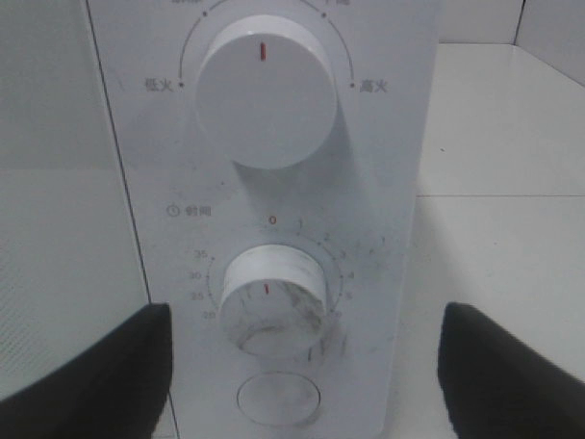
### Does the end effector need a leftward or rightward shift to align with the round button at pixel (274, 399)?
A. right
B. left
B. left

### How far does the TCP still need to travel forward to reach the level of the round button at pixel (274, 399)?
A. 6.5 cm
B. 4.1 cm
A. 6.5 cm

